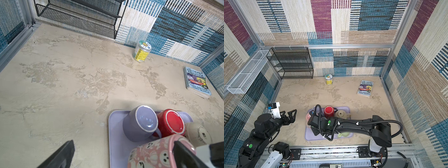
<question>The pink mug at <151, 156> sideways from the fingers: how far?
(a) 5.0 cm to the right (b) 5.0 cm to the left</question>
<answer>a</answer>
<question>fingertips to the pink mug at <151, 156>, forward component along the gripper's pointing direction only?
(a) 2.3 cm (b) 1.2 cm (c) 4.2 cm</question>
<answer>c</answer>
<question>Compute the up-down displacement of the pink mug at <151, 156> from the gripper's pointing axis in the gripper's own frame.
(a) 11.0 cm down (b) 11.0 cm up</question>
<answer>a</answer>
